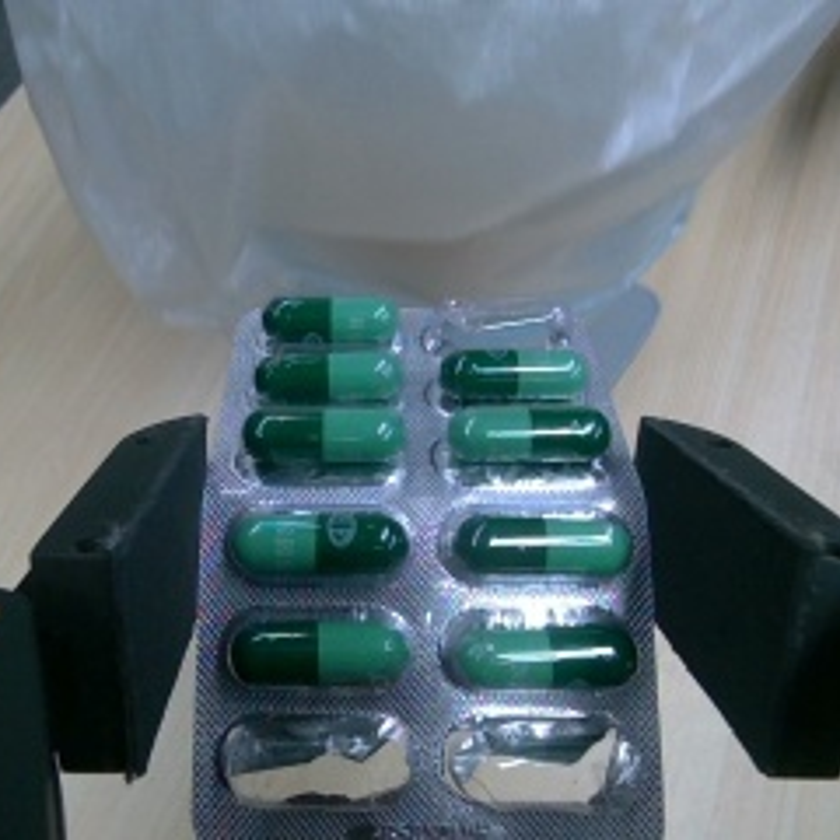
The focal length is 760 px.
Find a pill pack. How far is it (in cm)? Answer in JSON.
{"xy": [428, 691], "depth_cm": 7.4}
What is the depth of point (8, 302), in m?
0.412
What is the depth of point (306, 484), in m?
0.083
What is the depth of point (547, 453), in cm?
8.3
